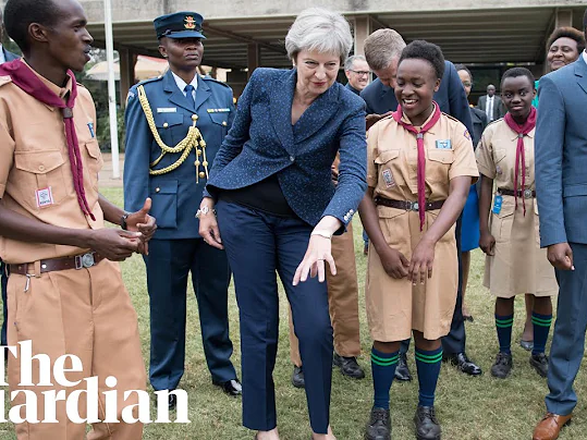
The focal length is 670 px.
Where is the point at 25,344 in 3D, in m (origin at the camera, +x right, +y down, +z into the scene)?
(-0.97, 0.45, 2.46)

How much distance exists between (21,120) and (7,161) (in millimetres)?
166

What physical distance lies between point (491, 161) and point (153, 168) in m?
2.23

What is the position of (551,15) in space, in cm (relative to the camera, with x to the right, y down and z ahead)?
(666, -527, 1723)

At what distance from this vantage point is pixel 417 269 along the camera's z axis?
3.26m

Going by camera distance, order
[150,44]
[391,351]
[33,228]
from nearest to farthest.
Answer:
[33,228] < [391,351] < [150,44]

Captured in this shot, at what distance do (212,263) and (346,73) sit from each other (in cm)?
211

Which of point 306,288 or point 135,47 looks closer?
point 306,288

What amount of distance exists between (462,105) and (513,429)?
2.01m

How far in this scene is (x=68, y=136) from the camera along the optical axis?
2550mm

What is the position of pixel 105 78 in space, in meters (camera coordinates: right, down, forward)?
(-8.40, -6.29, 30.10)

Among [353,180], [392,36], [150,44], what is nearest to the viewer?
[353,180]

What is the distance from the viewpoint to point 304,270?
2.56 metres

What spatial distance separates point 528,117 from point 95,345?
10.3ft

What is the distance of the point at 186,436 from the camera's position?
3579 millimetres

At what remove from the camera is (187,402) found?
3.96 meters

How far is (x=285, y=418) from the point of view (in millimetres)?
3798

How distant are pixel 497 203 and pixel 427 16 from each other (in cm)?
1421

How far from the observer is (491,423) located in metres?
3.70

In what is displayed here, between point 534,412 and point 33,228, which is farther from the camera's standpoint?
point 534,412

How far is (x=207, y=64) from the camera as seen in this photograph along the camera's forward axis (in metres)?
32.0

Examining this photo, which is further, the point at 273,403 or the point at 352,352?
the point at 352,352

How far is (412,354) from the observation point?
15.8 ft
